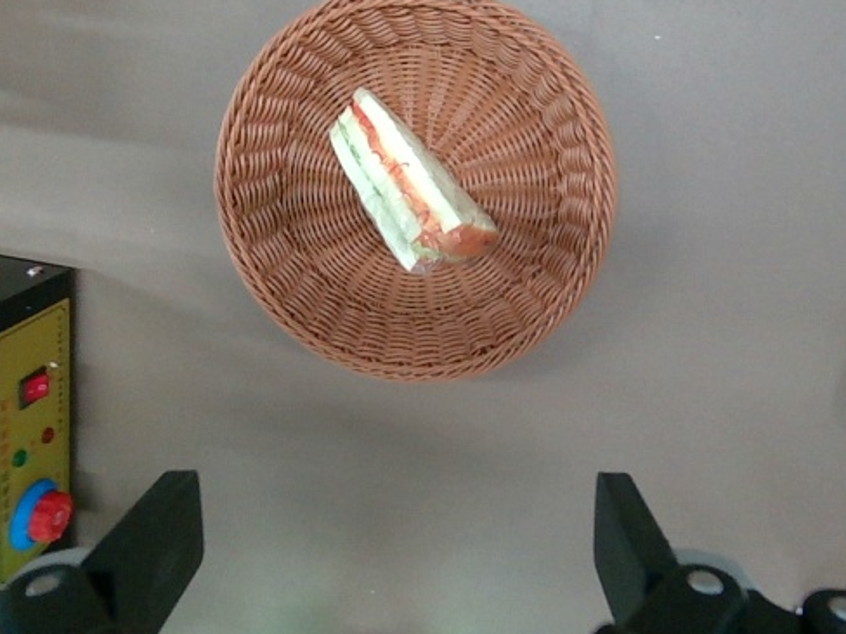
I'd like to know the width of the basket. Roughly is fine. Tell me briefly.
=> Maybe 289mm.
what depth is the sandwich at
Roughly is fine. Tell me briefly.
=> 438mm from the camera.
Please give distance of the basket seen at [545, 258] from the sandwich seen at [409, 184]. Roughly is fine. Tell me briefly.
=> Roughly 144mm in a straight line.
